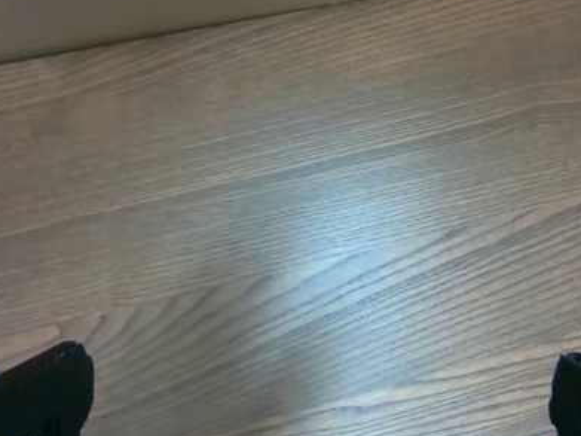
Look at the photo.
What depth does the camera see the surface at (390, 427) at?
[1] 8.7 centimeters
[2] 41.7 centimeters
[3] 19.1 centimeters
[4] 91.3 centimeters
[2]
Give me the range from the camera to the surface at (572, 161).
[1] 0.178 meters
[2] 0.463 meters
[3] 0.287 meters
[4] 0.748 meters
[2]
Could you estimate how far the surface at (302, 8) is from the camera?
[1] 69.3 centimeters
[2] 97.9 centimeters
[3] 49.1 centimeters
[3]
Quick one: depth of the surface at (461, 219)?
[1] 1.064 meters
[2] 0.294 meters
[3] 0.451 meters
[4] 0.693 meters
[3]
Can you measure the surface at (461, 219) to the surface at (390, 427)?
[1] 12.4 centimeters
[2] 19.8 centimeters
[2]
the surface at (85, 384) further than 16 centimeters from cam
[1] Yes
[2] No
[2]
